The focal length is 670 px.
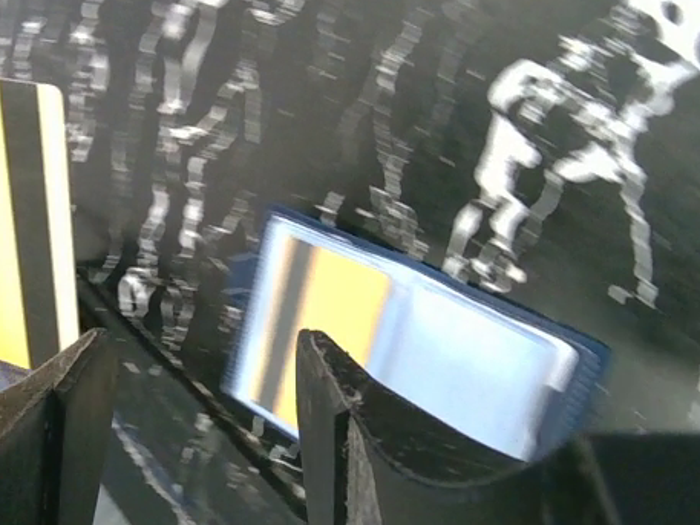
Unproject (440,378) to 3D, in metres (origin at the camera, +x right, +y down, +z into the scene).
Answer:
(0.033, 0.045, 0.264)

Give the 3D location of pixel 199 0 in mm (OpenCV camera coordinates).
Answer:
(-83, -145, 359)

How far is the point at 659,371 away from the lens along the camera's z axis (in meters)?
0.23

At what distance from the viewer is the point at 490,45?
0.26 metres

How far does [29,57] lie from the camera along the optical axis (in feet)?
1.63

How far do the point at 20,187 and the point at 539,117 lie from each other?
0.577 ft

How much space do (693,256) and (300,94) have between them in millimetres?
177

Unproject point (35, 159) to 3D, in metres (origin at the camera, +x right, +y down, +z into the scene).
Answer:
(-0.079, -0.026, 0.156)

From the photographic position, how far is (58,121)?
152 millimetres

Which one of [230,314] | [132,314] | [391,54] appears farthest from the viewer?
[132,314]

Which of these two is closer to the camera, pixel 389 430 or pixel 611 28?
pixel 389 430

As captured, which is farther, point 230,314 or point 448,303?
point 230,314

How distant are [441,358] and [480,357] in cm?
1.5

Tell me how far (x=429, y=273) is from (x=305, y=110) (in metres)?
0.10

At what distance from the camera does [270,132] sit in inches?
12.97

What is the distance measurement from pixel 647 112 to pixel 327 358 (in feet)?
0.51

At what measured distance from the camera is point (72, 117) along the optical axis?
45.7 cm

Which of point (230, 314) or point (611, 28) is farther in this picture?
point (230, 314)

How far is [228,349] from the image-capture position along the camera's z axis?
1.172 feet

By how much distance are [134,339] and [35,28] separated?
0.27m

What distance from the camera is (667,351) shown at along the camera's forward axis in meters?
0.23

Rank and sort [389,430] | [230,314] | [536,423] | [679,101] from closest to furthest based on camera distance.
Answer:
1. [389,430]
2. [679,101]
3. [536,423]
4. [230,314]

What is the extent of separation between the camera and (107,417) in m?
0.13
